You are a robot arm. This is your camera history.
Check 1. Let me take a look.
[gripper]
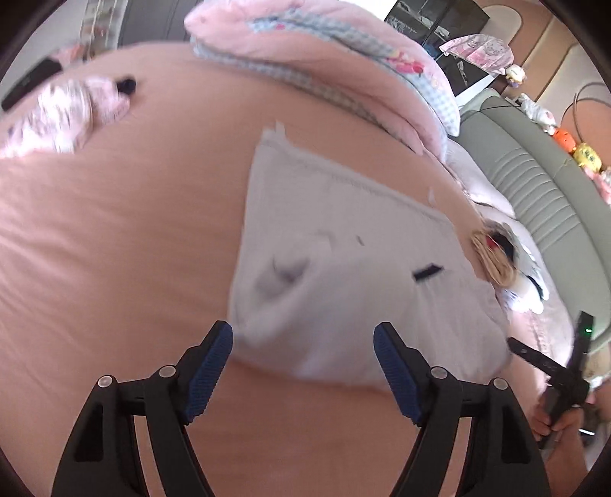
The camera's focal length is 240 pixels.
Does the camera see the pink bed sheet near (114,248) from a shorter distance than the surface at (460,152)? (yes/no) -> yes
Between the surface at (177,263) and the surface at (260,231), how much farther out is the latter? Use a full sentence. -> Relative to the surface at (177,263), the surface at (260,231) is further back by 45 mm.
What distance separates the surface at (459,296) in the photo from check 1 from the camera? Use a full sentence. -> The range from the camera to the surface at (459,296) in the photo from check 1 is 268 mm.
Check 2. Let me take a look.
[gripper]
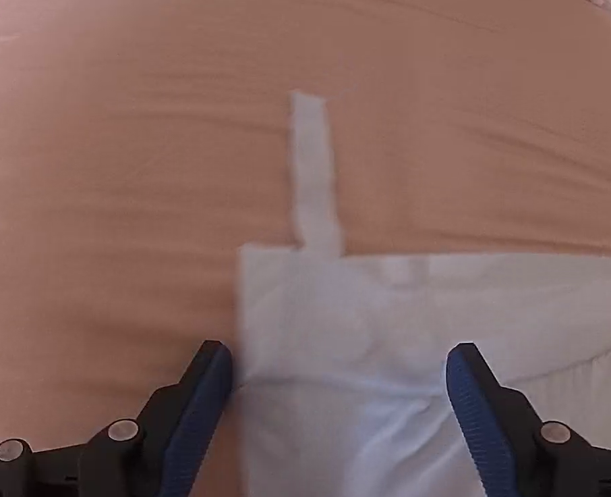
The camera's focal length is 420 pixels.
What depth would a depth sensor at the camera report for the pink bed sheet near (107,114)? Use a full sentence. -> The estimated depth of the pink bed sheet near (107,114) from the camera is 142 mm.
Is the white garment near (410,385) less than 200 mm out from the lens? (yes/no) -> yes
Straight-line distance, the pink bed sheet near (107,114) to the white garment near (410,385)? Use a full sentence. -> The distance separating the pink bed sheet near (107,114) and the white garment near (410,385) is roughly 144 mm.
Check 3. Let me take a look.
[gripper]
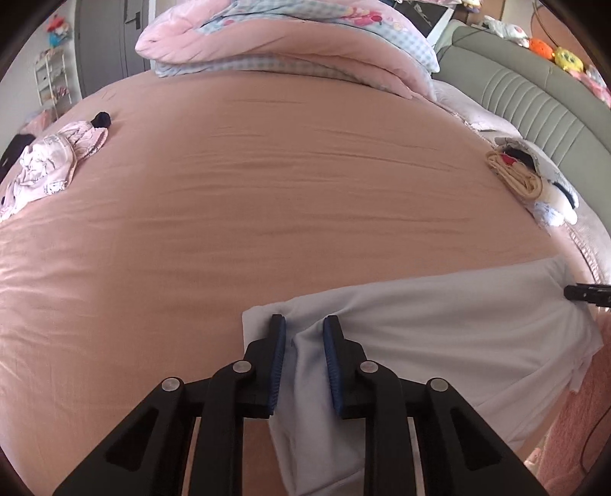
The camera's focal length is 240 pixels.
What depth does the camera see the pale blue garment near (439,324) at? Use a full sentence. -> The estimated depth of the pale blue garment near (439,324) from the camera is 127 mm.
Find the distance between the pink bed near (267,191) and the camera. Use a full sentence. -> The picture puts the pink bed near (267,191) at a depth of 186 mm.
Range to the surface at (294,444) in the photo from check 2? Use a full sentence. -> From the lens, the surface at (294,444) in the photo from check 2 is about 100 mm away.
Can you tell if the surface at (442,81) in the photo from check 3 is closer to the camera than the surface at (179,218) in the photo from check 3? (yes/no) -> no
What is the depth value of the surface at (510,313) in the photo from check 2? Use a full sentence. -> In camera coordinates, the surface at (510,313) in the photo from check 2 has a depth of 131 mm.
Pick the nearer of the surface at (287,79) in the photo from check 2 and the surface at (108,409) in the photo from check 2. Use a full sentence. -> Of the surface at (108,409) in the photo from check 2 and the surface at (287,79) in the photo from check 2, the one nearer the lens is the surface at (108,409) in the photo from check 2.
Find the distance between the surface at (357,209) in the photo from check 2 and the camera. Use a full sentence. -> The surface at (357,209) in the photo from check 2 appears at a camera distance of 141 mm.
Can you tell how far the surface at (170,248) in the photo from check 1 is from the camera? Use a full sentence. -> In camera coordinates, the surface at (170,248) in the photo from check 1 has a depth of 158 mm.
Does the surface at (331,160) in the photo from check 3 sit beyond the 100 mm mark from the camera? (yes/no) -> yes
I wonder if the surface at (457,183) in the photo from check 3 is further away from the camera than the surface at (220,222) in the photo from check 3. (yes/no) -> yes
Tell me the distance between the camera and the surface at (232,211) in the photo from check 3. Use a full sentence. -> The surface at (232,211) in the photo from check 3 has a depth from the camera of 167 mm.
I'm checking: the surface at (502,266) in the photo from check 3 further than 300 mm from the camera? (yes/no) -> no
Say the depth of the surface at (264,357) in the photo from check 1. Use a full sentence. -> The distance between the lens and the surface at (264,357) in the photo from check 1 is 135 mm.
